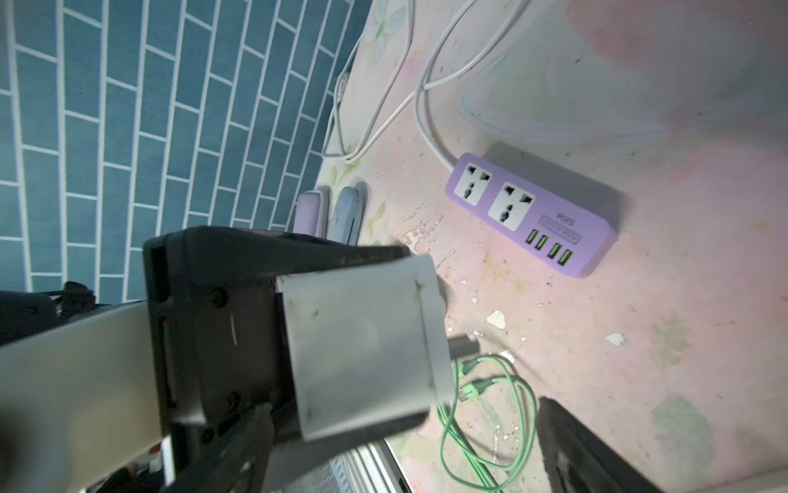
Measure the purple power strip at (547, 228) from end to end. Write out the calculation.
True size: about 15.9 cm
Opposite edges: (449, 178), (602, 256)
Size in pixels = sqrt((602 - 449)^2 + (256 - 178)^2) = 172 px
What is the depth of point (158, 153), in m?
0.499
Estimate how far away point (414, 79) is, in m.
0.407
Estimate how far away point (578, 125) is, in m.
0.250
